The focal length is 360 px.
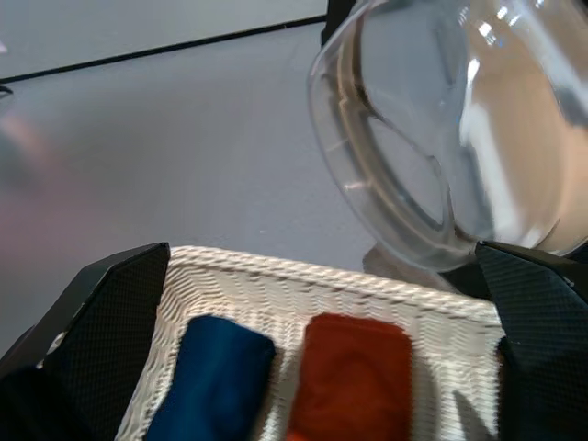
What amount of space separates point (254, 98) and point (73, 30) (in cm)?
125.0

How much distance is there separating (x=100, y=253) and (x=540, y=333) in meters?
1.08

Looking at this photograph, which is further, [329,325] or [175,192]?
[175,192]

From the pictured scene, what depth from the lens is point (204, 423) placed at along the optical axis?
0.26 metres

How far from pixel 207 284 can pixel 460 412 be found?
237 mm

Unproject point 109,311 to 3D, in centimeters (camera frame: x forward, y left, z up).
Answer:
(7.7, 3.9, -2.0)

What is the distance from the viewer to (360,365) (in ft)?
0.89

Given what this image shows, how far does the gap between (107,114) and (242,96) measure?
2.154 ft

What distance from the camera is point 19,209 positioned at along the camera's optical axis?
4.039 feet

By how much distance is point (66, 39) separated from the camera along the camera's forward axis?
1.89 meters

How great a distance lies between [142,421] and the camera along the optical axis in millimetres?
301

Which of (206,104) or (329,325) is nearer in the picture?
(329,325)

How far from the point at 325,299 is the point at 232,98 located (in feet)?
3.93

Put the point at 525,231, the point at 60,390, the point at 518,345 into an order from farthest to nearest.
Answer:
1. the point at 525,231
2. the point at 518,345
3. the point at 60,390

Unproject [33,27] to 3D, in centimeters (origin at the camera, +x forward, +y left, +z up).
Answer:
(185.9, 134.7, 100.1)

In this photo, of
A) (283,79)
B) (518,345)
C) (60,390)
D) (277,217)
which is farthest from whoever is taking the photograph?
(283,79)

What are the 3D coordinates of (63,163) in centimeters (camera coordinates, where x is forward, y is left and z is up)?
(137.0, 87.7, 21.2)

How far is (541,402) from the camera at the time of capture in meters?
0.08

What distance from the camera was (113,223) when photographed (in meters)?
1.05

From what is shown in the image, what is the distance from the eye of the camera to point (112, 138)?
4.599ft

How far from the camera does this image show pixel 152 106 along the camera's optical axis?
1.49 metres

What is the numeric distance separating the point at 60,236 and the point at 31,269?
4.70 inches
